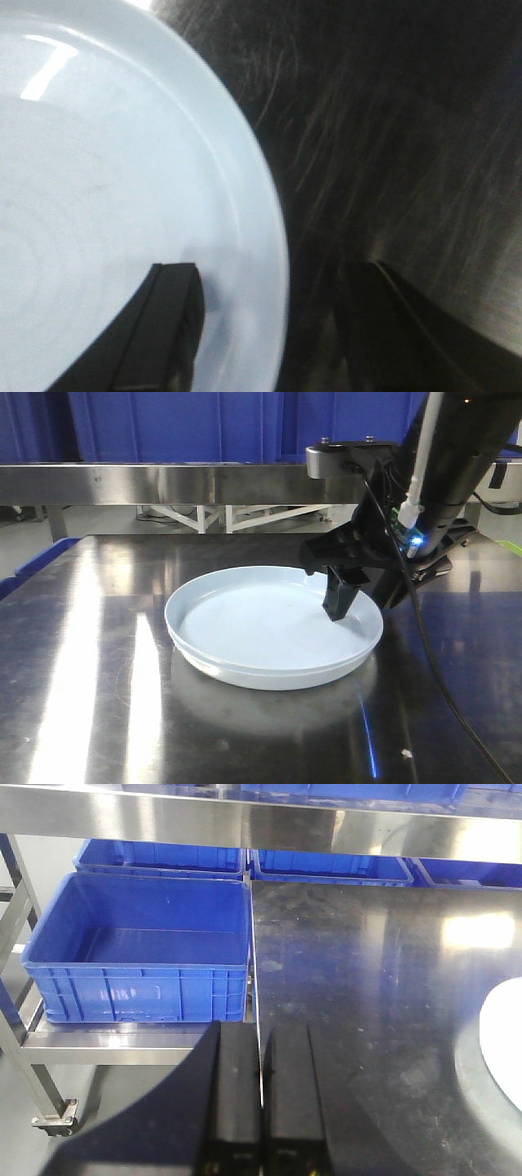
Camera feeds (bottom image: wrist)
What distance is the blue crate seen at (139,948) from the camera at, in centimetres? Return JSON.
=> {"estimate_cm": 106.8}
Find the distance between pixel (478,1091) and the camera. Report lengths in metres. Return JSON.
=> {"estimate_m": 0.332}
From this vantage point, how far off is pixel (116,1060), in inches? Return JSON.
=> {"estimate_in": 33.3}
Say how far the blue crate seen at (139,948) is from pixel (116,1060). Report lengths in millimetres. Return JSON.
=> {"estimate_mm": 328}
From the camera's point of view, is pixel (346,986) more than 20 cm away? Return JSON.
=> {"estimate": true}
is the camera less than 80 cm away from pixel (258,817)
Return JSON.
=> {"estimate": true}
